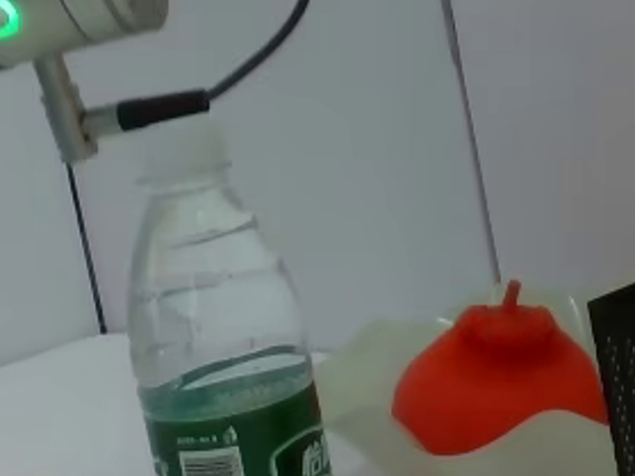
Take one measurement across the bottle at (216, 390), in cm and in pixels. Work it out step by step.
True size ≈ 5.8 cm
Edges: (141, 406), (311, 371)
Size in pixels = √((311 − 141)² + (406 − 371)²) = 174 px
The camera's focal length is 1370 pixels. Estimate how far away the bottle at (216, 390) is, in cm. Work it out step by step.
Depth = focal length × true size ÷ size in pixels = 1370 × 5.8 ÷ 174 = 45.7 cm
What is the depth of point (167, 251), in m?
0.460
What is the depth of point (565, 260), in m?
0.675
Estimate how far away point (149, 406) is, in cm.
46.1
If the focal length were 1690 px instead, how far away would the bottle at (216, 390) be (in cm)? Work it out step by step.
Depth = focal length × true size ÷ size in pixels = 1690 × 5.8 ÷ 174 = 56.3 cm
